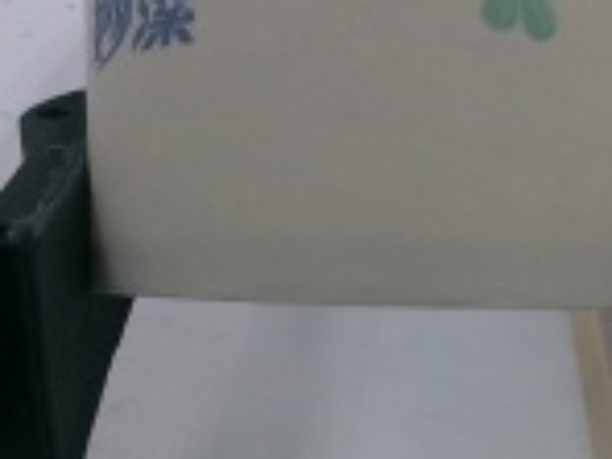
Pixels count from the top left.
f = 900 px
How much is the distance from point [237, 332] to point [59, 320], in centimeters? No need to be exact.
18 centimeters.
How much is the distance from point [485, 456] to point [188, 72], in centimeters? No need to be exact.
18 centimeters.
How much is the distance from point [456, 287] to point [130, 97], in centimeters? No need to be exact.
3 centimeters.
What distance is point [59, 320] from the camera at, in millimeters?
79 millimeters.
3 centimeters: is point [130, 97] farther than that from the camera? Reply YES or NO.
YES.
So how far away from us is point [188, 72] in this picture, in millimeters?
78 millimeters.
